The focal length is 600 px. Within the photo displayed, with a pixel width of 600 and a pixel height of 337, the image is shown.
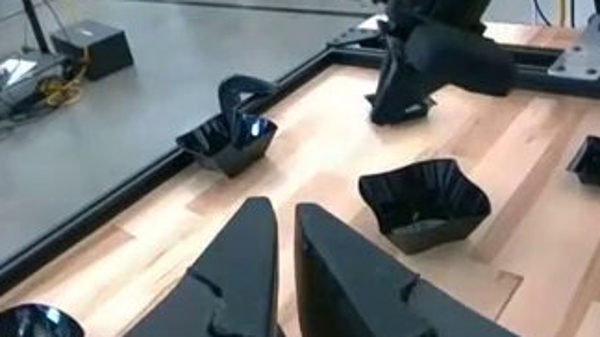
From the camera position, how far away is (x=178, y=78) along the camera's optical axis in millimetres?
3138

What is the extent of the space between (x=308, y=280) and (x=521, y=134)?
22.01 inches

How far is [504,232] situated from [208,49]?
3.086 metres

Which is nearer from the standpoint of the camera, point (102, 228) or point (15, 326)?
point (15, 326)

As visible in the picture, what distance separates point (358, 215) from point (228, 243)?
458 mm

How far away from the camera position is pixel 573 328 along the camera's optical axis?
0.410 m

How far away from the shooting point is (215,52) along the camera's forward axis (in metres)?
3.364

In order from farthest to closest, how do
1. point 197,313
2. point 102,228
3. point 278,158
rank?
point 278,158, point 102,228, point 197,313

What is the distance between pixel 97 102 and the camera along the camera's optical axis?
303.2 cm

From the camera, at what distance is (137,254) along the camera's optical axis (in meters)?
0.538

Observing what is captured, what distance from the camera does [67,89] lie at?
10.439ft

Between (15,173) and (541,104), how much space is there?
95.50 inches

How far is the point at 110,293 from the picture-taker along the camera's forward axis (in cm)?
49.9

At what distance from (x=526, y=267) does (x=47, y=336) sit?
35.6 centimetres

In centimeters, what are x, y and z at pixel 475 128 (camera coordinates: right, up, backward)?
(17.5, 4.1, -62.8)

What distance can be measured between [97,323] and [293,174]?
0.779 ft

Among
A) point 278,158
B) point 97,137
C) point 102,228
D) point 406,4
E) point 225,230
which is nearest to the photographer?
point 225,230

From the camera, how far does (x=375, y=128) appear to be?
66.0 centimetres

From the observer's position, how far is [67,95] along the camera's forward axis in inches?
125.08

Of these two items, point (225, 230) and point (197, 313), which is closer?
point (197, 313)

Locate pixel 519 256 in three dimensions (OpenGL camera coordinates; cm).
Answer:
(16.1, -6.4, -47.1)

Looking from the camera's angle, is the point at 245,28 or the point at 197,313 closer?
the point at 197,313

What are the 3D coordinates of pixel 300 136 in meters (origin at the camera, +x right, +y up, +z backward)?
(-0.001, 0.037, -0.673)
